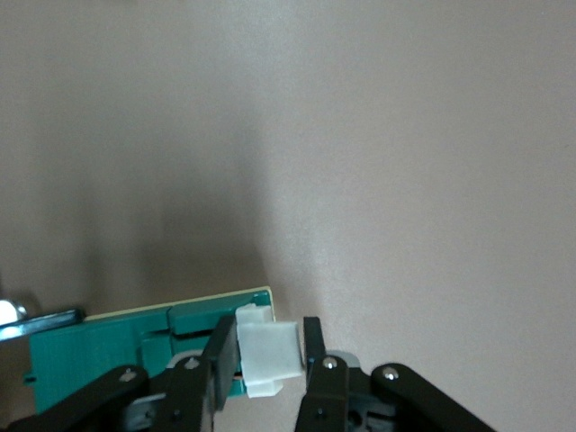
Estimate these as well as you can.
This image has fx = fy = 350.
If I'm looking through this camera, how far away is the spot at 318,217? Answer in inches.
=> Somewhere near 8.6 inches.
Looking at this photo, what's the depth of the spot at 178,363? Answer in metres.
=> 0.120 metres.
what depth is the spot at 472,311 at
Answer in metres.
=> About 0.224 metres from the camera.
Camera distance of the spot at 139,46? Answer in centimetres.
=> Its depth is about 21.4 centimetres.
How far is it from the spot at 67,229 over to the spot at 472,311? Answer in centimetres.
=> ~25.4 centimetres
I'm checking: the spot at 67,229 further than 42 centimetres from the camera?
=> Nope
